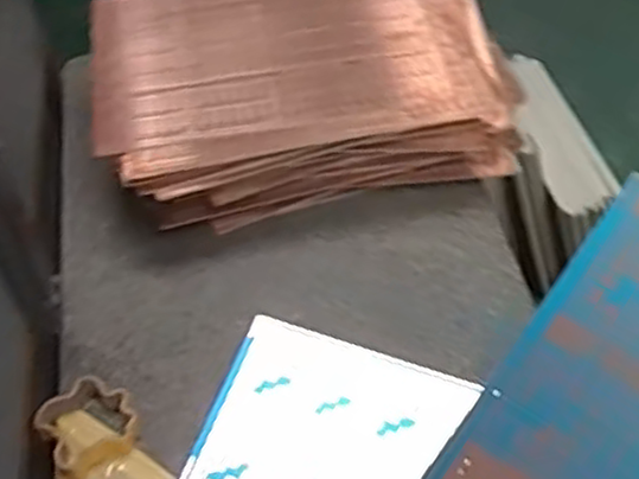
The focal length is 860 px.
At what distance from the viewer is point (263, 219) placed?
0.82 metres

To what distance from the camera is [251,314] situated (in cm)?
75.4

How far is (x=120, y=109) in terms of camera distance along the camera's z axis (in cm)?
77.0

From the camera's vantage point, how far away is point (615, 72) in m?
1.70

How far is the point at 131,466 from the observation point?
26.41 inches

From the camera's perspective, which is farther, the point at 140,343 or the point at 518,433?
the point at 140,343

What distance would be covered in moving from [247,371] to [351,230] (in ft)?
0.58

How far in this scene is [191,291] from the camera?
76.9 cm

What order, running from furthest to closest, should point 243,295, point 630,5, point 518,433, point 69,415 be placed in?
point 630,5, point 243,295, point 69,415, point 518,433

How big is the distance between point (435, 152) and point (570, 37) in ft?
3.48

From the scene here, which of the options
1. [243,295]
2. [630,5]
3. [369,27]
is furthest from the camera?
[630,5]

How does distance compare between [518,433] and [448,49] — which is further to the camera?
[448,49]

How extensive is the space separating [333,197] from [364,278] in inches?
3.72

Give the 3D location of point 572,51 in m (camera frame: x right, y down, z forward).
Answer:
(0.499, -0.372, 1.718)

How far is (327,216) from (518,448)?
399mm

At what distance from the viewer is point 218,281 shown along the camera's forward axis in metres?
0.78

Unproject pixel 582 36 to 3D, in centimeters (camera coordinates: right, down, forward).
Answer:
(52.3, -40.5, 172.7)

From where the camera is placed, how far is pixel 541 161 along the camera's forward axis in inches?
46.01

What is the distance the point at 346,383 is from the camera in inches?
27.73

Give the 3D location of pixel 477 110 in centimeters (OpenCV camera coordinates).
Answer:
(14.2, -11.6, 78.2)

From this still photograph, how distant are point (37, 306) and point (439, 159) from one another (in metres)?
0.38

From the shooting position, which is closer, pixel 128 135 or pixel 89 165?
pixel 128 135

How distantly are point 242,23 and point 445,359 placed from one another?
38.9 cm
